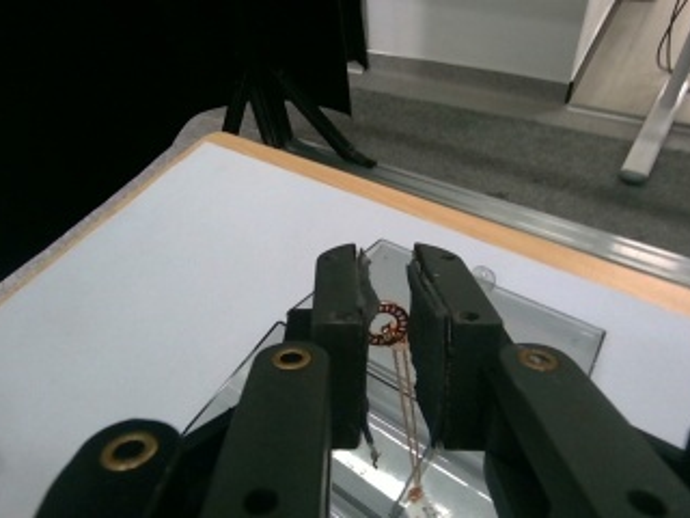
Comparing how far point <83, 329> and point <190, 124> are from the camera, the nearer is point <83, 329>.
Measured from the camera, the closer of point <44, 173> and point <481, 171> is point <44, 173>.
Subtracting the depth of point <514, 292> from that of point <578, 141> gives 109.4 centimeters.
